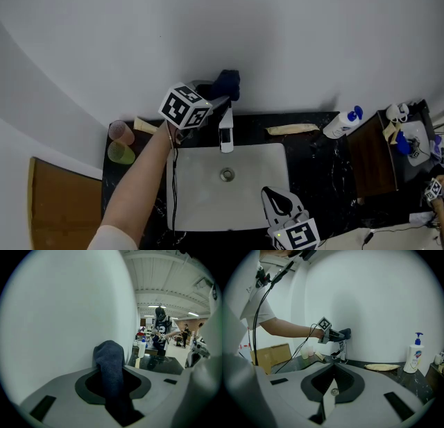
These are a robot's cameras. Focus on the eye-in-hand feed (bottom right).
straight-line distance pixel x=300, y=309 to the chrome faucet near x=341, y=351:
75 centimetres
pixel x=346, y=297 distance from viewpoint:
35 centimetres
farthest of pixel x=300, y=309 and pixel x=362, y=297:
pixel x=300, y=309
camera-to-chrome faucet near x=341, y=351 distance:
33 centimetres
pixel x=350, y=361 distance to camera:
37 centimetres
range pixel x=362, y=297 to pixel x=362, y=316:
14 centimetres
